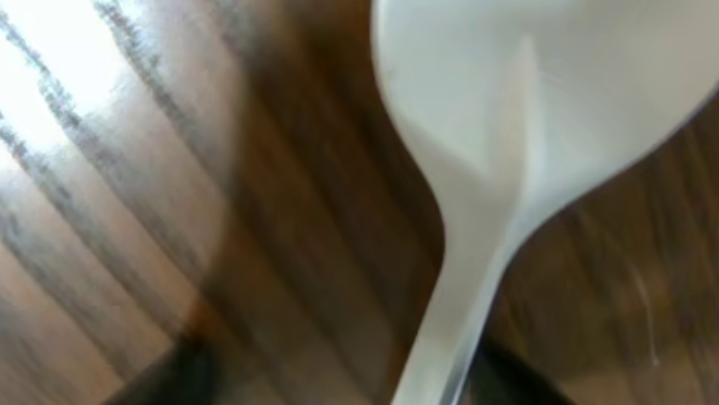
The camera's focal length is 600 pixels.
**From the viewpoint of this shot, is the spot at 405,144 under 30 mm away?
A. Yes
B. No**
B.

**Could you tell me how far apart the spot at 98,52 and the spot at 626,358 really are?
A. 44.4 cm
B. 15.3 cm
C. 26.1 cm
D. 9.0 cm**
D.

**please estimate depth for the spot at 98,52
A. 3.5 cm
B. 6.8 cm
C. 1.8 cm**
B.

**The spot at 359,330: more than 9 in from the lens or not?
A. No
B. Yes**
A.

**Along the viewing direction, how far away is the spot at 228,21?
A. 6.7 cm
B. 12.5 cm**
A.

